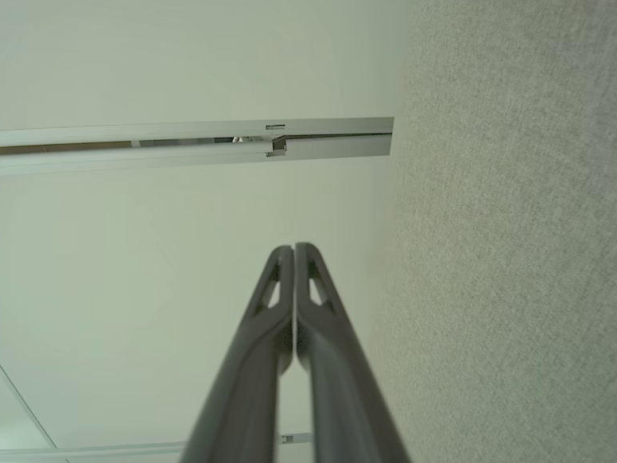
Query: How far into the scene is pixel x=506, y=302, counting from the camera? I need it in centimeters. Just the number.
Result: 21.7
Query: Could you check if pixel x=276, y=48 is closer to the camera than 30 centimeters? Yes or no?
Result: no
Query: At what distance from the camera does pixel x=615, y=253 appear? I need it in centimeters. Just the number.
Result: 15.1
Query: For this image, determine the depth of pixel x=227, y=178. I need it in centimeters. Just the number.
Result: 74.0
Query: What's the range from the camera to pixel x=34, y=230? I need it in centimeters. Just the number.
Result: 73.6
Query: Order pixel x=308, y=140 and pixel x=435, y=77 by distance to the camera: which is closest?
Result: pixel x=435, y=77
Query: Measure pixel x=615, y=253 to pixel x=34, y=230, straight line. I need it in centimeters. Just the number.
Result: 88.2
